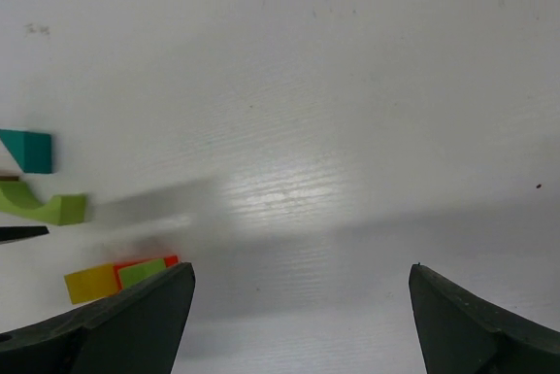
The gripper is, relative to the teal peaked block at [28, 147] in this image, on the right.
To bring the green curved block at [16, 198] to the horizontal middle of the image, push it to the right.
